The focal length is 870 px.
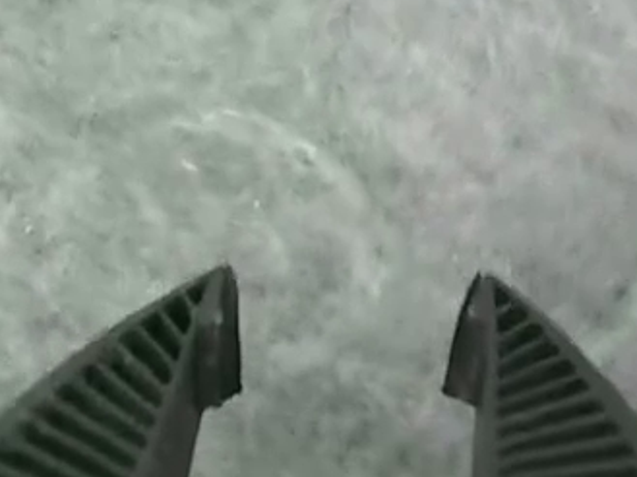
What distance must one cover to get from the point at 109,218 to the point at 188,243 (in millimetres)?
15

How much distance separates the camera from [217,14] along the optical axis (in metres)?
0.17

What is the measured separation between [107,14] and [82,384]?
0.296ft

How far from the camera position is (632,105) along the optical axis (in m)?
0.18

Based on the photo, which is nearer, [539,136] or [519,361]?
[519,361]

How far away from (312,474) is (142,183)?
0.199ft

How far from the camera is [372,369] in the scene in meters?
0.16

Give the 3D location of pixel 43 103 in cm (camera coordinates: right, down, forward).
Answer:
(-5.2, -2.5, 16.3)

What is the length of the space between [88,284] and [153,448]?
0.07m

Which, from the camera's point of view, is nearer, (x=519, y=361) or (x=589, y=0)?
(x=519, y=361)

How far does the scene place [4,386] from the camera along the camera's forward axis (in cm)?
15.2

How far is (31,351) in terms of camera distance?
15.3 cm

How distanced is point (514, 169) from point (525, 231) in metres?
0.01

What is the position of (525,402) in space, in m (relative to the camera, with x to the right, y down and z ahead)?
(0.024, 0.019, 0.106)

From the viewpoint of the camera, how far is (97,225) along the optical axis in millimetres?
160

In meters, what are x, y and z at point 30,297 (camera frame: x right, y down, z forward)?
(-0.051, 0.010, 0.155)

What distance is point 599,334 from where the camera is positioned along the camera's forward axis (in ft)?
0.56

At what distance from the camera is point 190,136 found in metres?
0.17

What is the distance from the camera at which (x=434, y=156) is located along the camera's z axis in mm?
174

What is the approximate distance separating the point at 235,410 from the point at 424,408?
34 millimetres

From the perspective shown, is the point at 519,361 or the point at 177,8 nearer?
the point at 519,361
